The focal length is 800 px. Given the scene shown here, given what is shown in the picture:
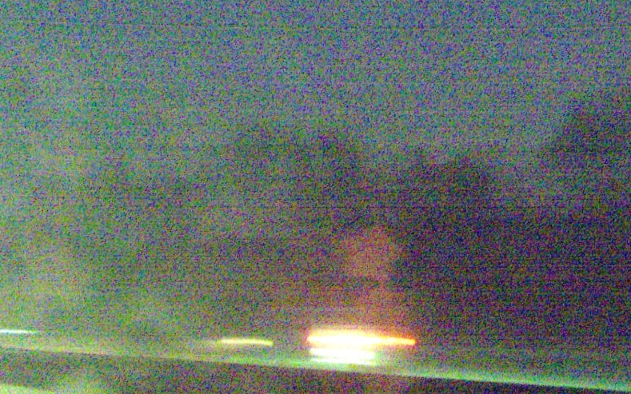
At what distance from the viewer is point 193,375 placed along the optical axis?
8.09 metres

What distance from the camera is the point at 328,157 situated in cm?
6038

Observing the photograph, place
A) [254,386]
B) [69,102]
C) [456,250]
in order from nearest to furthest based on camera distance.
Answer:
[69,102], [254,386], [456,250]

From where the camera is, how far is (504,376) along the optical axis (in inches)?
207

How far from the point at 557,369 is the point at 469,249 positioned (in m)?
41.6

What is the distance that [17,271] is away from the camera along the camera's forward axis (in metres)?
72.5

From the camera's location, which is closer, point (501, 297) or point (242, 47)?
point (242, 47)

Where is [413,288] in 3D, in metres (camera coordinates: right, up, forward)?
(5.87, -5.25, 46.68)

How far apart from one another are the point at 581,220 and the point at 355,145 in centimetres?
2212

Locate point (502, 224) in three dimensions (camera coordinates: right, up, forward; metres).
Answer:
(10.57, -1.49, 44.15)

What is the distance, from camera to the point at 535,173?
43.5 m

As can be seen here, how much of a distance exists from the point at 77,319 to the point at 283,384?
60.8 metres

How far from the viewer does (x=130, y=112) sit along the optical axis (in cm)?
151

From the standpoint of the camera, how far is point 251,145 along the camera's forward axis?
62515 millimetres

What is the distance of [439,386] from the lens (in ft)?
18.6

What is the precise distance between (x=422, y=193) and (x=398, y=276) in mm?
6013

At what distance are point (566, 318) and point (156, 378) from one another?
102 feet

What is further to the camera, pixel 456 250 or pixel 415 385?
pixel 456 250

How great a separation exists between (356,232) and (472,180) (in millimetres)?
10842

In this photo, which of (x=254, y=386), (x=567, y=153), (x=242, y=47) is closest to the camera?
(x=242, y=47)

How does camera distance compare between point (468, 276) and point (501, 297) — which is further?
point (468, 276)

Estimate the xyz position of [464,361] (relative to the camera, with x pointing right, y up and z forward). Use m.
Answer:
(1.06, -1.14, 5.53)

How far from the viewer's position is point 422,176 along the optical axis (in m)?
51.9
